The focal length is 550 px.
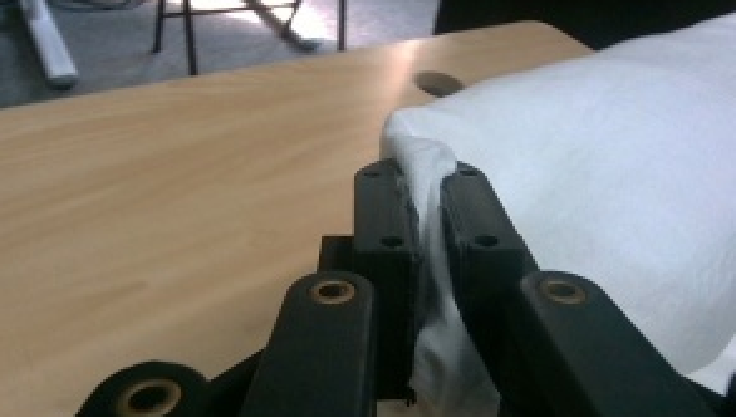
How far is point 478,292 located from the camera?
81mm

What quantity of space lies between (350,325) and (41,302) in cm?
27.5

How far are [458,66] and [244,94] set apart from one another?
0.750 feet

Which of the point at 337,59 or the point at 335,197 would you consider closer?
the point at 335,197

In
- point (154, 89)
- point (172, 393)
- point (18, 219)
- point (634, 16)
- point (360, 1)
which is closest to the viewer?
point (172, 393)

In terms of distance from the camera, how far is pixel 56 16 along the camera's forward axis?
1695mm

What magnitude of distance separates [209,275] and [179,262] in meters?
0.020

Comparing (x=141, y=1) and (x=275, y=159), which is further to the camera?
(x=141, y=1)

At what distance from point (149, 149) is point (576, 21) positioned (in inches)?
58.70

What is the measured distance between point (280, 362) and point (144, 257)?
0.280m

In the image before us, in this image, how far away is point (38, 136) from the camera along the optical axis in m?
0.375

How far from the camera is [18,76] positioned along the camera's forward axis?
1442 mm

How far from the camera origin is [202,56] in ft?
5.436

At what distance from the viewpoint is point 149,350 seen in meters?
0.274

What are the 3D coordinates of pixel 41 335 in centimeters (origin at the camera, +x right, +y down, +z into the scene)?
(-16.1, 6.3, 26.9)

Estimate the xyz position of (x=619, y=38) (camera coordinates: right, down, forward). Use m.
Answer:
(0.683, -0.462, 1.465)

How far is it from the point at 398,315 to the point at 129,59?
170.9cm

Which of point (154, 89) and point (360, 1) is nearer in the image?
point (154, 89)

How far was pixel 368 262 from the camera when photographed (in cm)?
8.1

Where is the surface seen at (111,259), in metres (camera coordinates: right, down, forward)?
(-0.146, 0.029, 0.309)

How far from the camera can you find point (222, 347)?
28.1 cm

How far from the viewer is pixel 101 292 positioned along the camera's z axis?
29.3 cm

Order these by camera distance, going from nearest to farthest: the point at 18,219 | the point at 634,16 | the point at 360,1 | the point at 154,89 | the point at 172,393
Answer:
the point at 172,393 < the point at 18,219 < the point at 154,89 < the point at 634,16 < the point at 360,1
